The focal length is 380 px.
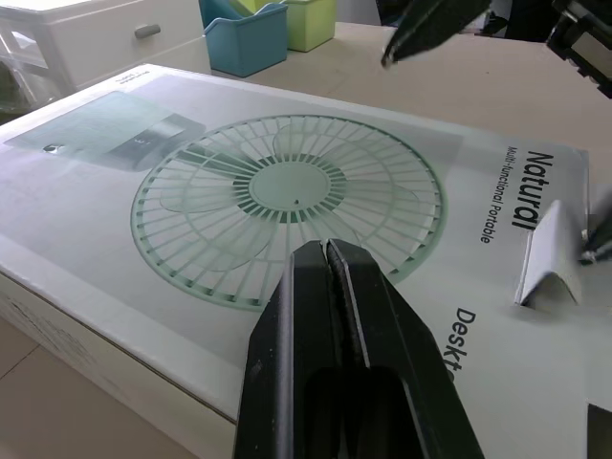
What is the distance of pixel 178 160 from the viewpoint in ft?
0.50

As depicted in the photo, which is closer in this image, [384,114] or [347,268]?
[347,268]

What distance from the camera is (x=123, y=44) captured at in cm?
32.8

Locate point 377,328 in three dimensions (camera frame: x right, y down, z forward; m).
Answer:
(0.012, 0.018, 0.066)

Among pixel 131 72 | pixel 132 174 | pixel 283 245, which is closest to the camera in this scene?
pixel 283 245

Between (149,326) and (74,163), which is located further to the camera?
(74,163)

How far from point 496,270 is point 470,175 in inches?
1.85

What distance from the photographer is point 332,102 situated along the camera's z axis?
186mm

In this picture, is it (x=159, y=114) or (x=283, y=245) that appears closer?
(x=283, y=245)

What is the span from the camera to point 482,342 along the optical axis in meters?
0.09

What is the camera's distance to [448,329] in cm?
9.2

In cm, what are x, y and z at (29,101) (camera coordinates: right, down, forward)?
(-25.5, -11.6, 34.1)

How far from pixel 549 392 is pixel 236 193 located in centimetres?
10.6

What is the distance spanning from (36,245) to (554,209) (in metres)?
0.16

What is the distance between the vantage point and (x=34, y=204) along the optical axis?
13.3 cm

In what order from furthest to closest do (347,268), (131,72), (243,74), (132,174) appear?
1. (243,74)
2. (131,72)
3. (132,174)
4. (347,268)

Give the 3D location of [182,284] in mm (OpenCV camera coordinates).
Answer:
(-35, 15, 104)

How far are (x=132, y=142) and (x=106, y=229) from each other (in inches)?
2.26

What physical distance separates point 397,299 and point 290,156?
0.298 feet

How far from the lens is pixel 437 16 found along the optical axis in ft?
0.36

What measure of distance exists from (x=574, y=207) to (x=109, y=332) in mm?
146

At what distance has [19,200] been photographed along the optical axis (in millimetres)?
135

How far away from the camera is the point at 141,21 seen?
335 millimetres
